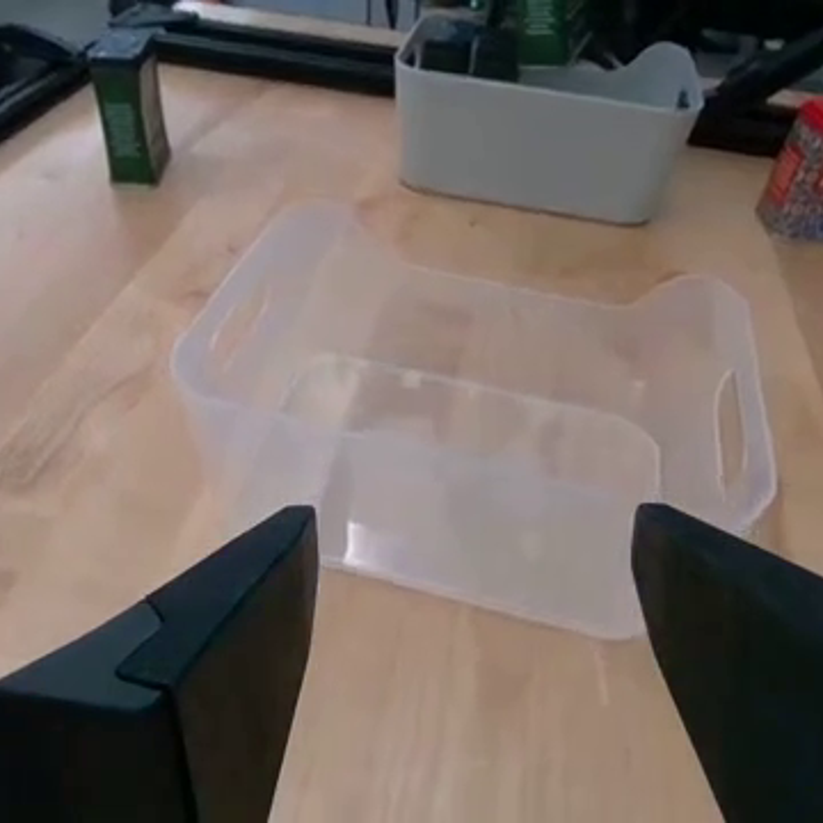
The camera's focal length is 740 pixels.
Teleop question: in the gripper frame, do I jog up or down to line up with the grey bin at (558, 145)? Up.
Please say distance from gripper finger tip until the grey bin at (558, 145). 0.409 m.
